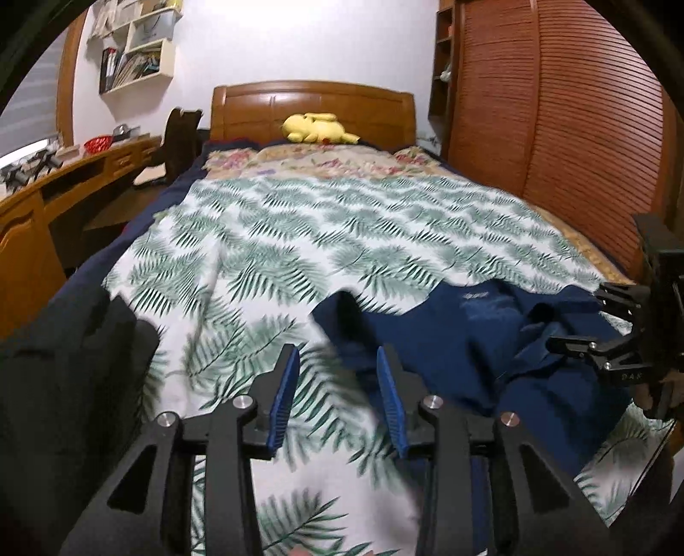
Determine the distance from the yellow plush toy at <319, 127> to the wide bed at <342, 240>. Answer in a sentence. The actual distance between the yellow plush toy at <319, 127> and the wide bed at <342, 240> is close to 119.3 cm.
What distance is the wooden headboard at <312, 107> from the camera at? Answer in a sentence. In this image, the depth of the wooden headboard at <312, 107> is roughly 140.6 cm.
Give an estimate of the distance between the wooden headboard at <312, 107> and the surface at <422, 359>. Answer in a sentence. In the real scene, the wooden headboard at <312, 107> and the surface at <422, 359> are separated by 170.7 cm, point to point.
